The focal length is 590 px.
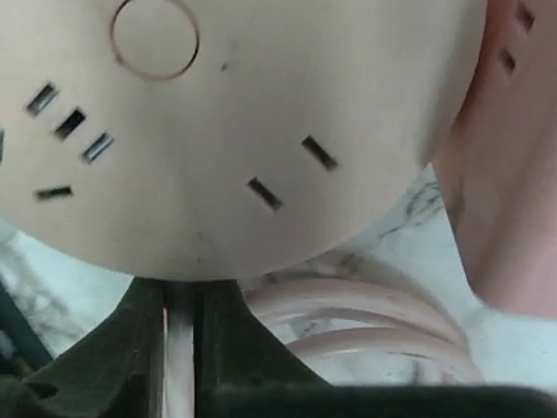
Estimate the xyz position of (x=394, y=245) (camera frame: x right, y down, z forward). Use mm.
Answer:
(30, 9, 158)

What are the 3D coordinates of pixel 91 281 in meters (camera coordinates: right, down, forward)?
(-0.055, 0.021, 0.171)

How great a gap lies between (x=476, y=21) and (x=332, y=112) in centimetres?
2.7

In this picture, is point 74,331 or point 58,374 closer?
point 58,374

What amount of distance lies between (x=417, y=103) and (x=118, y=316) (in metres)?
0.07

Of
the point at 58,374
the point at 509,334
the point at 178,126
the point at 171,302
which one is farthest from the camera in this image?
the point at 509,334

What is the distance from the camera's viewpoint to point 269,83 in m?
0.10

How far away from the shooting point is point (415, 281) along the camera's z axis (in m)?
0.17

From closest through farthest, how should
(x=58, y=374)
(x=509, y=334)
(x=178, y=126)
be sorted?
(x=58, y=374) → (x=178, y=126) → (x=509, y=334)

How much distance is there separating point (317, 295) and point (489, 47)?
81mm

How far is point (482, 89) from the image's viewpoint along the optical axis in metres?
0.10

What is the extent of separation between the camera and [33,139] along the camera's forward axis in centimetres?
9.9

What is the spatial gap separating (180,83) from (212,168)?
0.67 inches

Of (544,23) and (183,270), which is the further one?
(183,270)

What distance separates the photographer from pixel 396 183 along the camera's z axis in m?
0.11

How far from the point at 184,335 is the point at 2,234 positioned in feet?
0.22

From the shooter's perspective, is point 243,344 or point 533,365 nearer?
point 243,344

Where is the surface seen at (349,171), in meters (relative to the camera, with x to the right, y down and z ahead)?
(0.013, -0.007, 0.111)

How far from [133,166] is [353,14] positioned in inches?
1.79

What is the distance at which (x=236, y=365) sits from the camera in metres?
0.08

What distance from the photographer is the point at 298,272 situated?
0.16 m

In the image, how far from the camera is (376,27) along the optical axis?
0.10 m

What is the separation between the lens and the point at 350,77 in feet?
0.33
